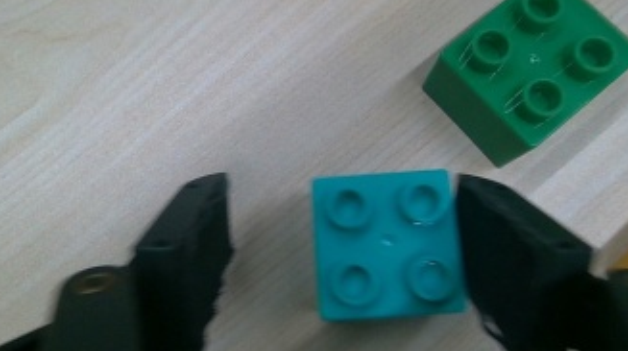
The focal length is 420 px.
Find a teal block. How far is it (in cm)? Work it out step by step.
Location: (385, 225)
Endpoints: (384, 175), (393, 317)
Size in the image = √((393 − 384)² + (317 − 175)²) = 142 px
Real size ≈ 3.1 cm
Distance = focal length × real size ÷ size in the image = 420 × 3.1 ÷ 142 = 9.2 cm
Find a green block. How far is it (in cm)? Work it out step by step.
Location: (525, 68)
Endpoints: (484, 15), (571, 115)
Size in the image = √((571 − 484)² + (115 − 15)²) = 133 px
Real size ≈ 3.1 cm
Distance = focal length × real size ÷ size in the image = 420 × 3.1 ÷ 133 = 9.8 cm
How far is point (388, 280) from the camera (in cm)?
9.2
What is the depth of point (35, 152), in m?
0.121
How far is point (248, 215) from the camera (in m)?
0.114
